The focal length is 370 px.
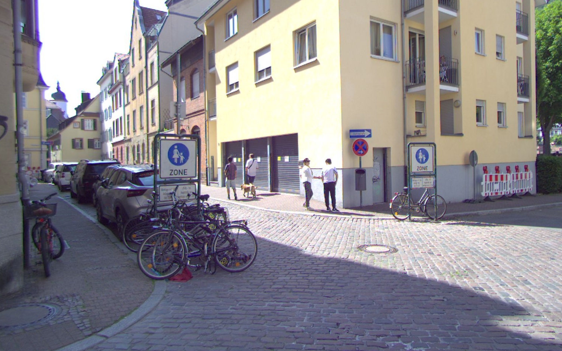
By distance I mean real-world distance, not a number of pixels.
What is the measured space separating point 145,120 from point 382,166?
27.4 metres

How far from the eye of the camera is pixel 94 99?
59569mm

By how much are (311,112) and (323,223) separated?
544 centimetres

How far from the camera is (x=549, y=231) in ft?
26.1

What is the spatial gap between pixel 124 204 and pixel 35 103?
39.5 meters

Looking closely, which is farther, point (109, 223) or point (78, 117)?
point (78, 117)

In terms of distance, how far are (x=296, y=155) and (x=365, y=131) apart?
3102 millimetres

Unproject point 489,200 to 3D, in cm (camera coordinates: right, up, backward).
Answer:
(751, -87, -1329)

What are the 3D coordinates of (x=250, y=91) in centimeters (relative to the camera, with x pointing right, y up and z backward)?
(-143, 384, -1759)

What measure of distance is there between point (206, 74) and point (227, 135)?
4753 millimetres

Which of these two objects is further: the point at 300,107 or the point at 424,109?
the point at 300,107

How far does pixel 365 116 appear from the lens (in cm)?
1299

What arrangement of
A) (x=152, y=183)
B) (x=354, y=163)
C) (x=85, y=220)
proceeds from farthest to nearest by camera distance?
(x=354, y=163)
(x=85, y=220)
(x=152, y=183)

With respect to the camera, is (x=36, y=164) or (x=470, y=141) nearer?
(x=470, y=141)

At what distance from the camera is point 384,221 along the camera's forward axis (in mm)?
9733

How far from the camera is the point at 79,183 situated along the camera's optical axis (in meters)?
15.3

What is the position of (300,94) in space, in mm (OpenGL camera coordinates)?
(772, 2980, -14200)

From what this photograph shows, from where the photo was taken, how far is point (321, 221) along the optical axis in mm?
9711

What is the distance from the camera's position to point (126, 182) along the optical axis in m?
8.16

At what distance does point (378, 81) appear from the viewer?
1347 centimetres

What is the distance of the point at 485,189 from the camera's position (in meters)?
14.6

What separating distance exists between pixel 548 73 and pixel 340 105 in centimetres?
4201

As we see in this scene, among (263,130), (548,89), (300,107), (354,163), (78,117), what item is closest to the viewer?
(354,163)
